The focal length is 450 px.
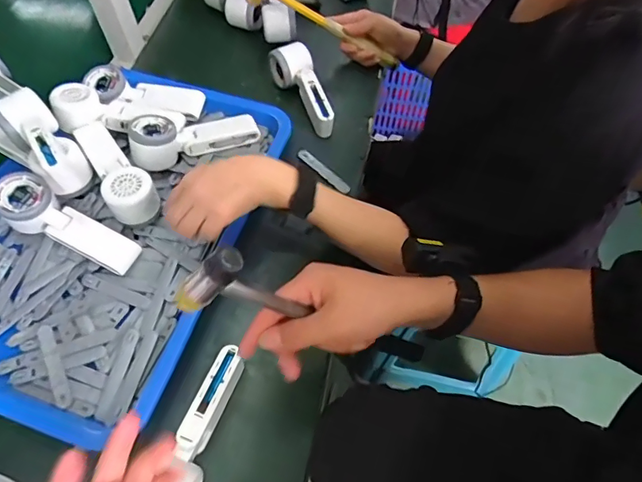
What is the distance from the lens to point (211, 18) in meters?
0.811

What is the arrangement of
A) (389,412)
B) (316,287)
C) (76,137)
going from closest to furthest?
(316,287), (389,412), (76,137)

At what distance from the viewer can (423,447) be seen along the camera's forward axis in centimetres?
39.8

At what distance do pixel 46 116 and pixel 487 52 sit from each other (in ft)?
1.770

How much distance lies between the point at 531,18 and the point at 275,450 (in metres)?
0.524

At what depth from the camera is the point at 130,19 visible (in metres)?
0.727

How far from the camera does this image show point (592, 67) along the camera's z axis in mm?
419

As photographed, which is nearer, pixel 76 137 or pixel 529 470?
pixel 529 470

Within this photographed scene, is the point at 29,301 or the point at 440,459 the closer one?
the point at 440,459

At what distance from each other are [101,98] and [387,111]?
1.064m

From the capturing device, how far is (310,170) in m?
0.628

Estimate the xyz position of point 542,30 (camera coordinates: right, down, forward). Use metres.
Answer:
(0.234, -0.222, 0.471)

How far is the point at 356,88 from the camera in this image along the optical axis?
28.30 inches

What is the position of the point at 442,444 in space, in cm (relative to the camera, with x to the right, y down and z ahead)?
(10.8, 18.1, 39.7)

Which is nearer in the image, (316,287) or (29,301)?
(316,287)

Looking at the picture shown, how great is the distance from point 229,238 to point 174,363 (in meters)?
0.146

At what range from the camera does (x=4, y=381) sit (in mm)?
469

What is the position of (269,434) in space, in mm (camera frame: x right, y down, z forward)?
(-54, 202, 466)

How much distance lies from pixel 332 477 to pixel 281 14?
0.683 m

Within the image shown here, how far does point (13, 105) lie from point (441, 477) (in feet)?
1.977

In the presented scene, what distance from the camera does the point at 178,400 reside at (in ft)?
1.562

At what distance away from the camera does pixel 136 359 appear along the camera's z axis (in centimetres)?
48.4

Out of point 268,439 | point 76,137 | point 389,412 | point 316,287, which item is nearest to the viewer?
point 316,287
